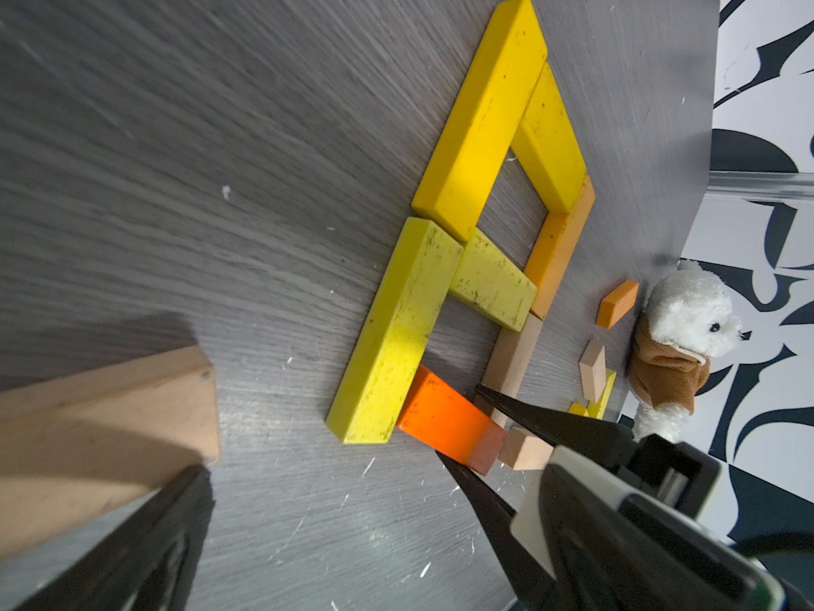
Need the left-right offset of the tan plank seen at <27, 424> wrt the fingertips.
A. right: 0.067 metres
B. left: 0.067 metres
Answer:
B
